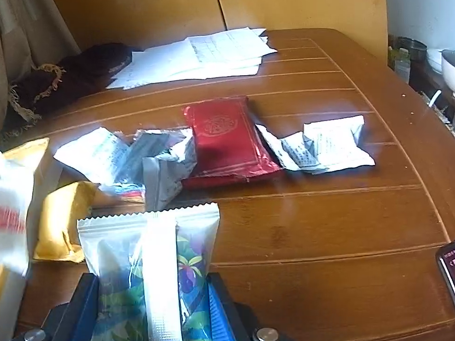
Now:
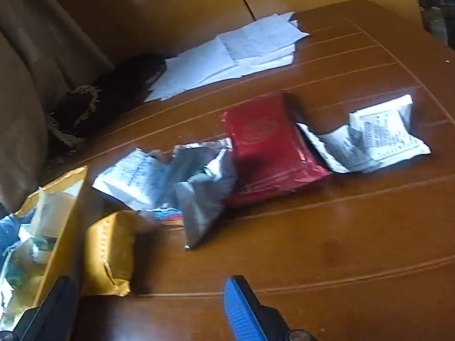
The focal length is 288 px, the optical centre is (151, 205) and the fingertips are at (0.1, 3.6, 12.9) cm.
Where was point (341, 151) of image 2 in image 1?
[294, 152]
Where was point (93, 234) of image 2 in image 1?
[52, 202]
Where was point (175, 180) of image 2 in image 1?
[138, 158]
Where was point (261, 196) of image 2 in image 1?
[218, 182]
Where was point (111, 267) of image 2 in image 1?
[69, 233]
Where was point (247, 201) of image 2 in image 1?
[204, 185]
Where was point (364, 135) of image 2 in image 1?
[315, 143]
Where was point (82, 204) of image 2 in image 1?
[41, 173]
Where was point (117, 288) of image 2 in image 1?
[72, 254]
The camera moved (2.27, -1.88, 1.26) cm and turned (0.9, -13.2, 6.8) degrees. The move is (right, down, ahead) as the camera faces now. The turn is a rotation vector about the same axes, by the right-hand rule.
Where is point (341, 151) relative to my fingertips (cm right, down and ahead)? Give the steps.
Match in image 1: (294, 152)
Lens distortion: too large to triangulate
Depth ≈ 18.1 cm
Right of the camera ≈ 14.5 cm
Down from the camera ≈ -4.1 cm
Offset = (right, down, depth) - fingertips = (14.5, -4.1, 18.1) - (0.1, 3.6, 12.9) = (14.4, -7.7, 5.2) cm
Between the fingers? no
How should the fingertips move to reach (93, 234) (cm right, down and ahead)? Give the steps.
Match in image 1: (52, 202)
Lens distortion: too large to triangulate
Depth ≈ 26.4 cm
Right of the camera ≈ -5.4 cm
Down from the camera ≈ 2.8 cm
Offset = (right, down, depth) - fingertips = (-5.4, 2.8, 26.4) - (0.1, 3.6, 12.9) = (-5.5, -0.8, 13.5) cm
Between the fingers? no
